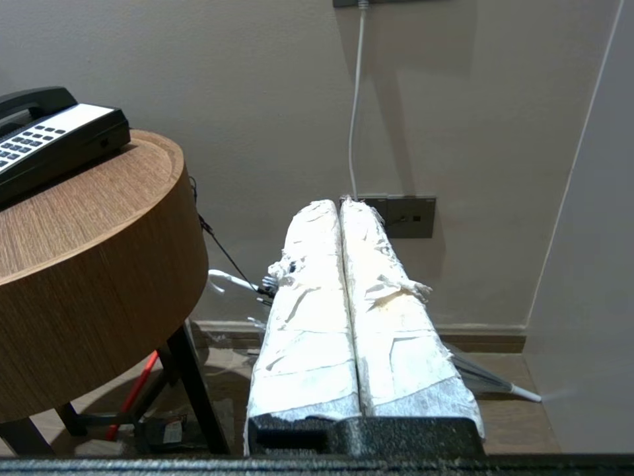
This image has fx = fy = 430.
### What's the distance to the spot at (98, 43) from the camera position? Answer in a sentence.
Its depth is about 65cm.

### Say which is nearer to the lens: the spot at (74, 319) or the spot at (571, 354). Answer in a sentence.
Pretty sure it's the spot at (74, 319).

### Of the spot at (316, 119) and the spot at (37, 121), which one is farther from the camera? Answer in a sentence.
The spot at (316, 119) is further away.

